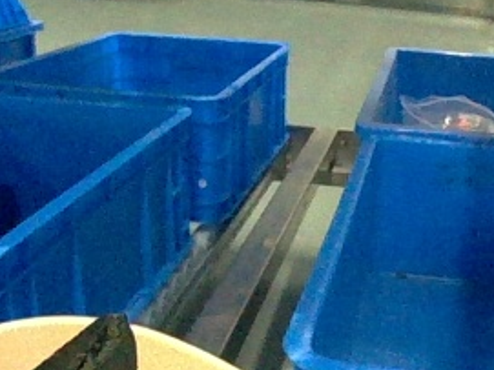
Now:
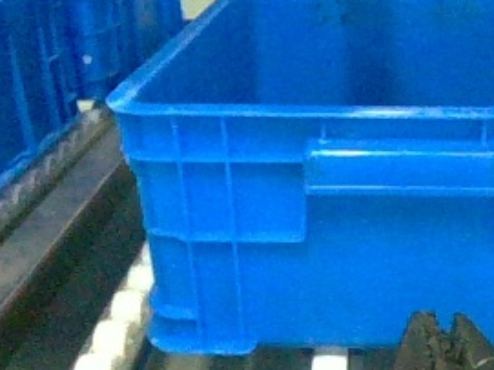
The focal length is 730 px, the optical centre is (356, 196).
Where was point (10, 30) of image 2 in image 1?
[145, 173]
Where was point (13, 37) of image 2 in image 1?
[147, 179]
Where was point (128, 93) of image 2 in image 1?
[304, 337]
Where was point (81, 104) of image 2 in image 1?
[191, 226]
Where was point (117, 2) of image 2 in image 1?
[236, 125]
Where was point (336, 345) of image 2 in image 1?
out of view
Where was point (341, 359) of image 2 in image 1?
out of view
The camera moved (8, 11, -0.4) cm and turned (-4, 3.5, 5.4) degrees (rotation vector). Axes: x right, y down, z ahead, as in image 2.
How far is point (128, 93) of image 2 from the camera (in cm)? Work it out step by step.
Match in image 1: (304, 337)
Lens distortion: small
Without the rotation = (304, 337) rotated by (4, -3.5, -5.4) degrees = (271, 292)
Disparity in y = 292 - 93 = 199 px
Pixels from centre = 292 - 196 = 96 px
Depth = (focal length * move down - pixels from centre * move ahead) / disparity = (730 * 11 - 96 * (-0.4)) / 199 = (8030 - (-38.4)) / 199 = 8068.4 / 199 = 40.5 cm
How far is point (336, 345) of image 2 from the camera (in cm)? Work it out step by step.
Match in image 1: out of view, so can't triangulate
Depth by eye: about 45.3 cm
